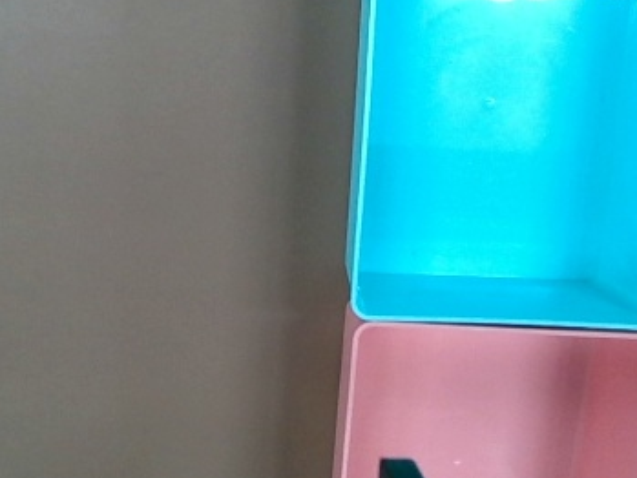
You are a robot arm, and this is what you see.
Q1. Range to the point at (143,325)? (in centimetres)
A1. 62.1 centimetres.

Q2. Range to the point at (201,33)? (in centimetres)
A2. 57.3 centimetres.

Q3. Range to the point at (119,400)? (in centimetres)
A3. 63.4 centimetres.

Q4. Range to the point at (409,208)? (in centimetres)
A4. 62.5 centimetres.

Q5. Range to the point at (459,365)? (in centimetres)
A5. 65.5 centimetres.

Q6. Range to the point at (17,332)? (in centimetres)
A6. 61.1 centimetres.

